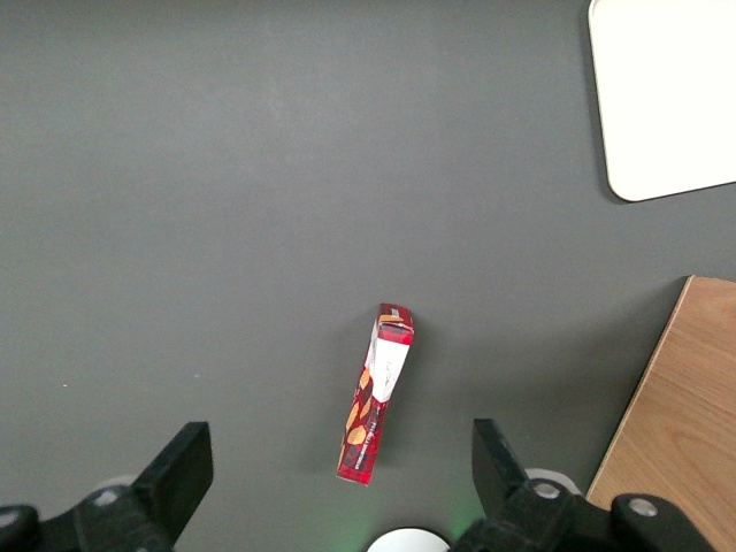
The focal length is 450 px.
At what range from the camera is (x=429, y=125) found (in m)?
0.55

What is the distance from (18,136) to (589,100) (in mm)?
725

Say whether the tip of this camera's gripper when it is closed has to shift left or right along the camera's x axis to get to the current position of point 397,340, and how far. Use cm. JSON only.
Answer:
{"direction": "right", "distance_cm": 4.0}

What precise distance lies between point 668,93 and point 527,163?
0.18 metres

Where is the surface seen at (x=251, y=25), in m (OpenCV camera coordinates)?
(-0.147, -0.314, 0.544)

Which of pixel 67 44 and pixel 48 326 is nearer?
pixel 67 44

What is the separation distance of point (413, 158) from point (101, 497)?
515 mm

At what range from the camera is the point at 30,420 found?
648 millimetres

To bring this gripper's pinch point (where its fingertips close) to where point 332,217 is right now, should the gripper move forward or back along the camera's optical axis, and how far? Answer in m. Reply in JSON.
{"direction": "forward", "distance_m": 0.416}

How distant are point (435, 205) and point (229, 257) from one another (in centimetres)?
28.0

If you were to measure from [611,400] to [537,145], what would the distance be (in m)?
0.35

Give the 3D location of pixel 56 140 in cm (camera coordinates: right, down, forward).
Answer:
(-40.9, -18.4, 57.7)

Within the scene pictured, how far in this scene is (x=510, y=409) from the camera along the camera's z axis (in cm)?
61.3

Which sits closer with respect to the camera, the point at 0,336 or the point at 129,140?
the point at 129,140

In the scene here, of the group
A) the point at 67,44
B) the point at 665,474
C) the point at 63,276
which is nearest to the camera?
the point at 665,474

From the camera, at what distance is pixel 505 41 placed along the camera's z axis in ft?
1.76

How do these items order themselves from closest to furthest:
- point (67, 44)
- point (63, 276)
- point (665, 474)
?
1. point (665, 474)
2. point (67, 44)
3. point (63, 276)

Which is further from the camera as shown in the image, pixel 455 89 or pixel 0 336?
pixel 0 336

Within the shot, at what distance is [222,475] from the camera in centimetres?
65.1

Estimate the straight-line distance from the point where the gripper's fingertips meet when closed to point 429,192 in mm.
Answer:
444

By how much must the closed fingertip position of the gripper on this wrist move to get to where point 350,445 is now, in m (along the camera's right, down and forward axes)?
(-0.013, 0.139, 0.358)

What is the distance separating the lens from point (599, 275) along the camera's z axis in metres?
0.57

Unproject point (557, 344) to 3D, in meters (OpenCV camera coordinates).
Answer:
(0.248, 0.083, 0.593)

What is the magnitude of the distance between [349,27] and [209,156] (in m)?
0.24

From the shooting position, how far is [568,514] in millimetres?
97

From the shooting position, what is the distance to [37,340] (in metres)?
0.63

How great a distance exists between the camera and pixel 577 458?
0.62 meters
